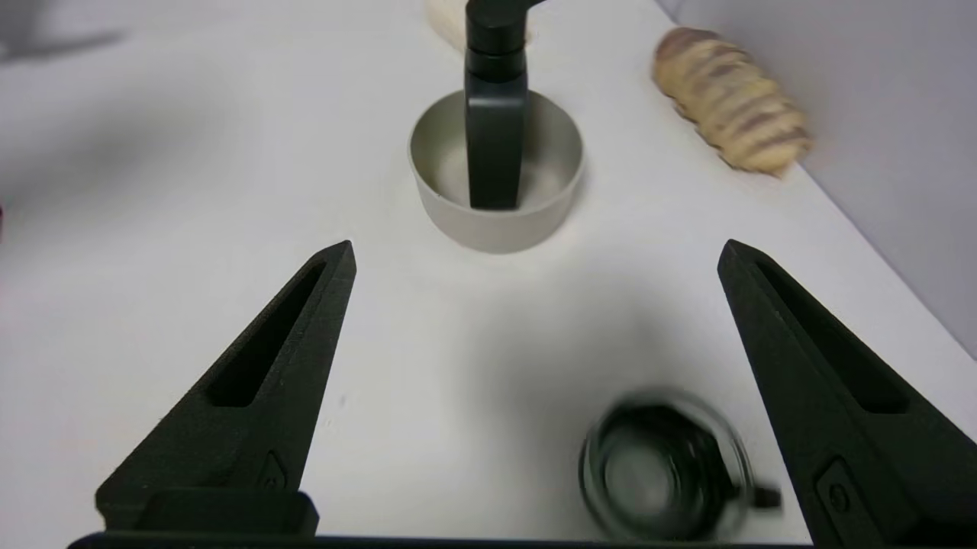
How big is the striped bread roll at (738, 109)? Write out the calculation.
Physical size ≈ 15.5 cm
Opposite edges: (667, 34), (790, 164)
Size in the image = √((790 − 667)² + (164 − 34)²) = 179 px
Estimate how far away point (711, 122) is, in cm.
41.0
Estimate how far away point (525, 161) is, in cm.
40.6
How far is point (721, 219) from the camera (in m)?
0.400
